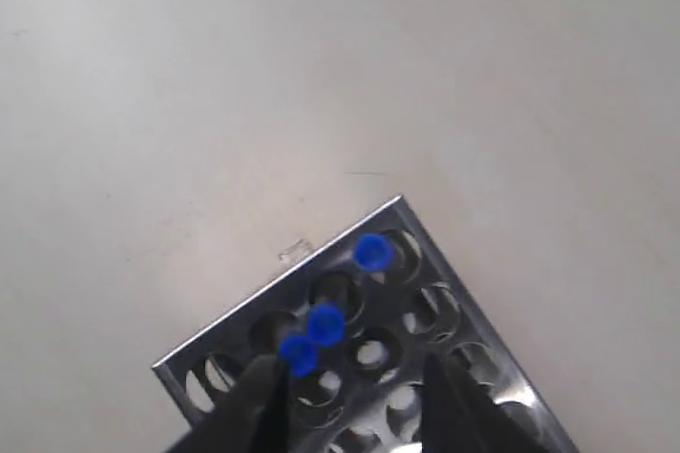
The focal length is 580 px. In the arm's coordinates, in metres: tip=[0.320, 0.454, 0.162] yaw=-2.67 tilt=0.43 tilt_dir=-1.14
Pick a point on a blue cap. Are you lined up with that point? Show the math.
Blue cap: at (323, 319)
Going straight down, the gripper lands at: (348, 347)
Gap right in the image ≈ -0.009 m
Gap up in the image ≈ 0.013 m
Image right, in the arm's axes = (cos(yaw), sin(yaw)) = (cos(-2.67), sin(-2.67)) = (-0.891, -0.454)
Image up, in the arm's axes = (-sin(yaw), cos(yaw)) = (0.454, -0.891)
Move = gap right × image right + gap up × image up = -0.009 × (-0.891, -0.454) + 0.013 × (0.454, -0.891) = (0.014, -0.007) m
Target = tip + move = (0.320, 0.454) + (0.014, -0.007) = (0.334, 0.447) m
Length of the move = √(0.014² + (-0.007)²) = 0.016 m
Lined up (within 0.02 m)? 0.016 < 0.02, so yes
